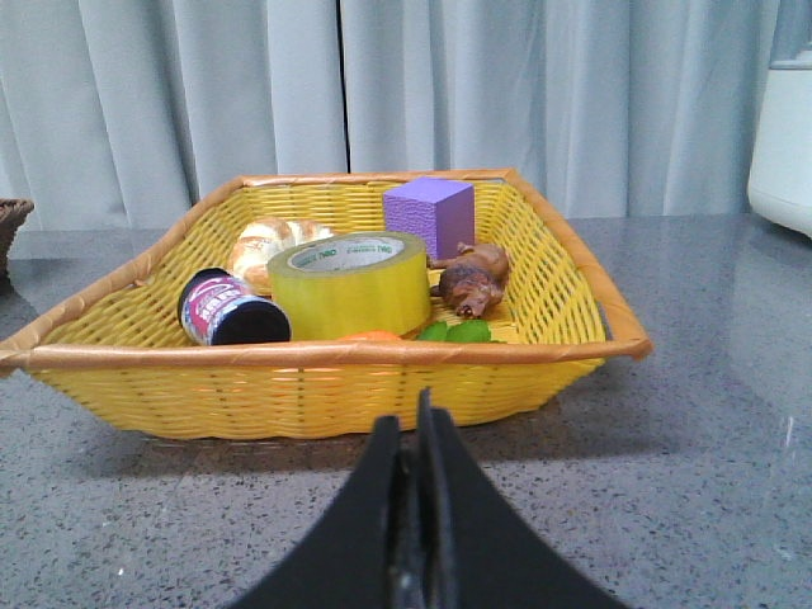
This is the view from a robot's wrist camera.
- width of the purple cube: 8.1 cm
- far object the bread roll vs the small can: the bread roll
- distance from camera to the yellow basket: 27.3 cm
- sensor-to-tape distance: 38.5 cm
